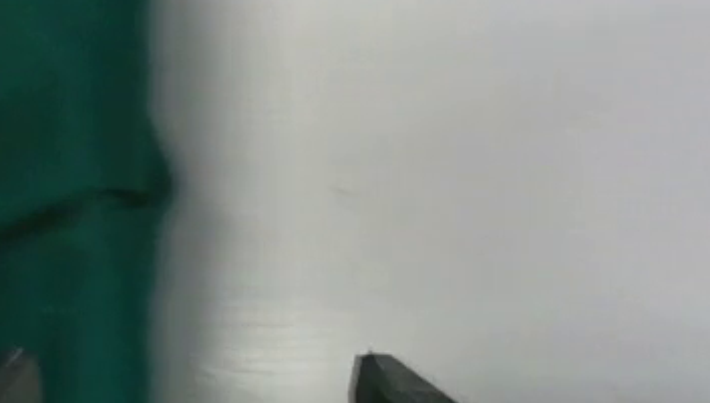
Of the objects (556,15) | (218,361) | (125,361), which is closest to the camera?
(125,361)

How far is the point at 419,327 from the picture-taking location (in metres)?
0.310

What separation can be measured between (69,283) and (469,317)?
14.0 cm

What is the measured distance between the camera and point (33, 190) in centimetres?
25.3

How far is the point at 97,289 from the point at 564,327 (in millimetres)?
161

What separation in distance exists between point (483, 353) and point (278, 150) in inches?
4.00

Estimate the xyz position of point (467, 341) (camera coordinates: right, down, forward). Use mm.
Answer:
(38, 49, 309)

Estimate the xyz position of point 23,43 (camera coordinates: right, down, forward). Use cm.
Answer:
(-10.5, -5.0, 26.6)

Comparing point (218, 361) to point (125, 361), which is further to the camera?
point (218, 361)

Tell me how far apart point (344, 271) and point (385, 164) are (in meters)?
0.041

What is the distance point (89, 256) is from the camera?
0.242m

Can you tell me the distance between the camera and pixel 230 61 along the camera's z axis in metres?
0.328

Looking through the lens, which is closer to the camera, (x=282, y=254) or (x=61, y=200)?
(x=61, y=200)

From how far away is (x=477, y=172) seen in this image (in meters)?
0.322

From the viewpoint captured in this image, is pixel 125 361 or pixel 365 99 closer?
pixel 125 361

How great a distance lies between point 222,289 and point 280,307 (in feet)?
0.072

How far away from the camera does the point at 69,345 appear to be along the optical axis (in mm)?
236

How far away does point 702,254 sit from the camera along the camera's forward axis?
0.318 m

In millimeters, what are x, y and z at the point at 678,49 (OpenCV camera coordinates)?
(111, -53, 333)

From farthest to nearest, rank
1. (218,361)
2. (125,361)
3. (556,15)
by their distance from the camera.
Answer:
(556,15)
(218,361)
(125,361)

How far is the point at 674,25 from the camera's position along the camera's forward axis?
0.335 meters

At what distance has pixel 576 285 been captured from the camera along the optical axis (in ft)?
1.031

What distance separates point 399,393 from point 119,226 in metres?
0.148
